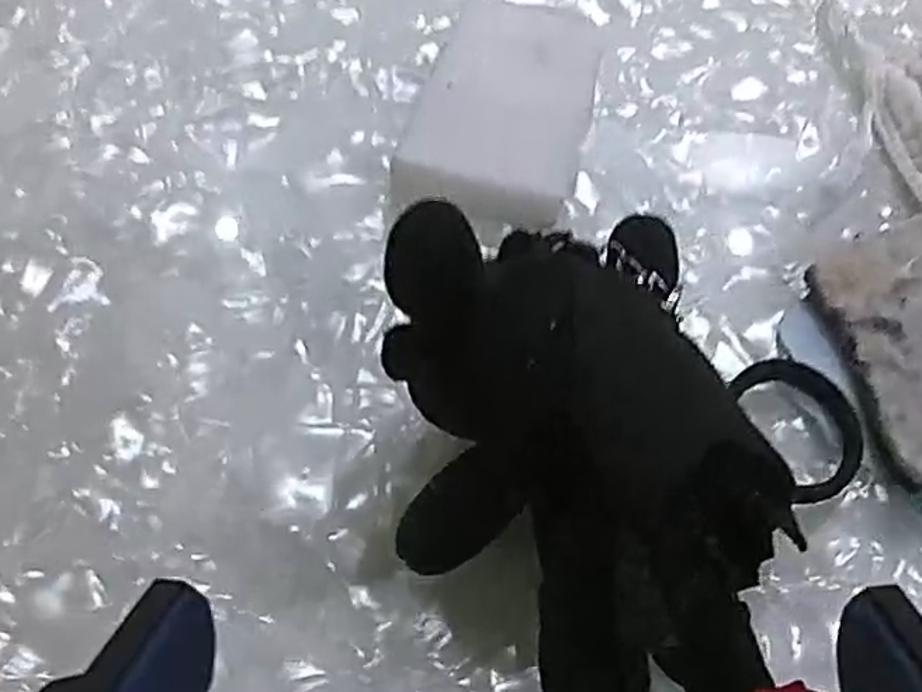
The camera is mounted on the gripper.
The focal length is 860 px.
How wide is the white foam block from the gripper's point of view?
Answer: Close to 0.061 m.
Depth of the white foam block from the viewer?
Answer: Maybe 0.292 m.
What depth does the camera see the black plush toy at?
Answer: 0.205 m or so.
